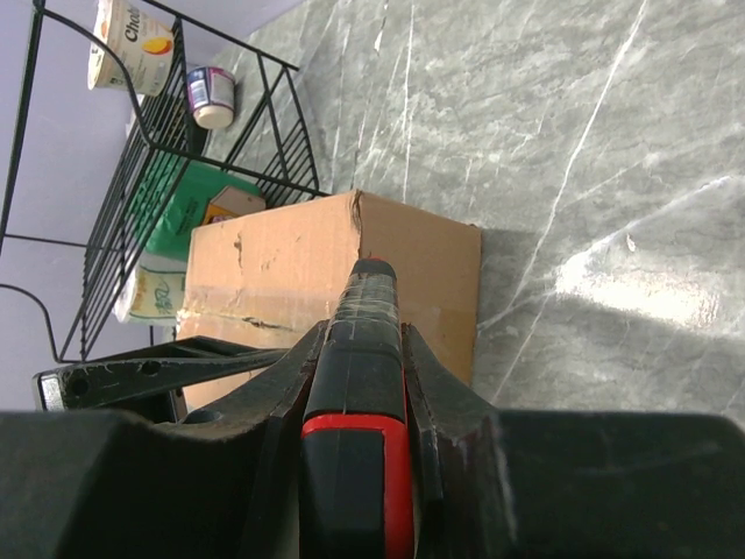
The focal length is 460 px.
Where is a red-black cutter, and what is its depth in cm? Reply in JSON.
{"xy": [355, 471], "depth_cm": 7.1}
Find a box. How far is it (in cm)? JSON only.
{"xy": [268, 274], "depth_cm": 31.3}
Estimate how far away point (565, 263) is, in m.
0.263
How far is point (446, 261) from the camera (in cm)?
28.3
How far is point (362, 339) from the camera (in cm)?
9.9
